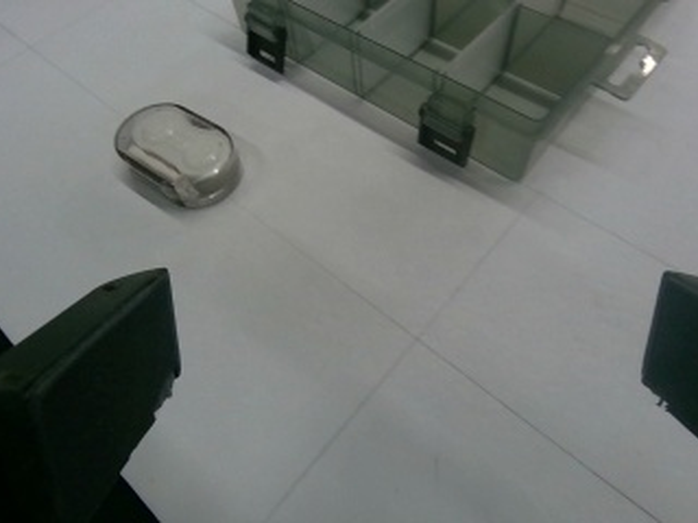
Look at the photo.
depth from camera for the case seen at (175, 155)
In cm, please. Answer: Maybe 22.5cm.
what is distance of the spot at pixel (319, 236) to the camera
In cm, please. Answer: About 21.6cm.
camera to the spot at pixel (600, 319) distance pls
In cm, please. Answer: Close to 18.6cm.
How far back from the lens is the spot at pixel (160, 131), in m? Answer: Roughly 0.233m from the viewpoint.
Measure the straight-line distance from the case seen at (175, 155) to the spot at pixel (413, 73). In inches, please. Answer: ~4.6in
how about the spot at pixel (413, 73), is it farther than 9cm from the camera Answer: yes
